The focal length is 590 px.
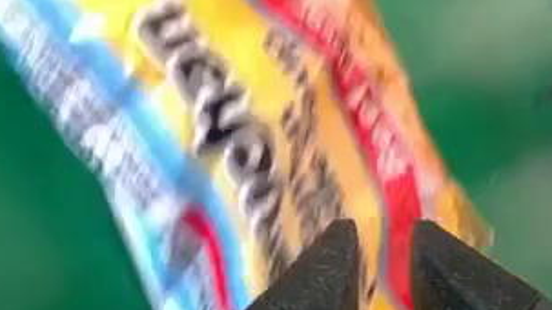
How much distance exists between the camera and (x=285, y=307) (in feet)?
0.236

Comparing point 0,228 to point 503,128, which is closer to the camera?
point 0,228

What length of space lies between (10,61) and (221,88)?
0.160ft

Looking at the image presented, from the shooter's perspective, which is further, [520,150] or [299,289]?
[520,150]

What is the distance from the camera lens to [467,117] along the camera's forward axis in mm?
279

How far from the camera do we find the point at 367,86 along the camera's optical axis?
156 millimetres

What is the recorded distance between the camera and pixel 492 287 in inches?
2.94

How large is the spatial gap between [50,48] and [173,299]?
5.8 cm

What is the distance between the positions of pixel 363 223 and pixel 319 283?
0.068 metres

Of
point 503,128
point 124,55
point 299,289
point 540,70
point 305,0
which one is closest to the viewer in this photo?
point 299,289

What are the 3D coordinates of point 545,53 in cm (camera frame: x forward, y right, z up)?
(38.9, 18.6, 6.9)

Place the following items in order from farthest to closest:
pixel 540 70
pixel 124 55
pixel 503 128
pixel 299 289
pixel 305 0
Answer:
pixel 540 70, pixel 503 128, pixel 305 0, pixel 124 55, pixel 299 289

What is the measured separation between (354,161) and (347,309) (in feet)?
0.260

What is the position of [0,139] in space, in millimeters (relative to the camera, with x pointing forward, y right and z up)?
(127, -56, 3)

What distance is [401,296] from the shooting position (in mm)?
145

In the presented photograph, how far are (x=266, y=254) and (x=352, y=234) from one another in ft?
0.089

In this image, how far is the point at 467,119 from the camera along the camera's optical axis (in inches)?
10.95

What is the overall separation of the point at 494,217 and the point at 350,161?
151 millimetres

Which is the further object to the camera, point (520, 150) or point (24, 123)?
point (520, 150)

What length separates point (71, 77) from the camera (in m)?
0.114

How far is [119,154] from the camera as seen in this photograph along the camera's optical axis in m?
0.117

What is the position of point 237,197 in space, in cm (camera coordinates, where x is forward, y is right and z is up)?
(11.9, -0.7, -0.8)

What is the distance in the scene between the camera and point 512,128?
313 mm
